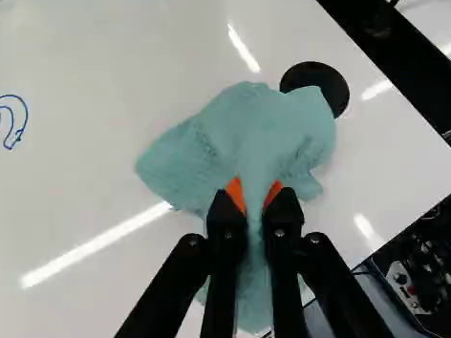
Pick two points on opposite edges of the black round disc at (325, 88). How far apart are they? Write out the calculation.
Actual span ~ 8.6 cm
Edges: (287, 70), (348, 99)
Span in the image = sqrt((348 - 287)**2 + (99 - 70)**2) = 68 px
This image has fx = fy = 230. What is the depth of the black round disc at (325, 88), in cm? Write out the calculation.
Distance = focal length * actual span / span in the image = 230 * 8.6 / 68 = 29.1 cm
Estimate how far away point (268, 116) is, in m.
0.19
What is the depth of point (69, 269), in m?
0.22
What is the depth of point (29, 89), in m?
0.28
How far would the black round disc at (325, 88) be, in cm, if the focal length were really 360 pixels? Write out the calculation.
Distance = focal length * actual span / span in the image = 360 * 8.6 / 68 = 45.5 cm
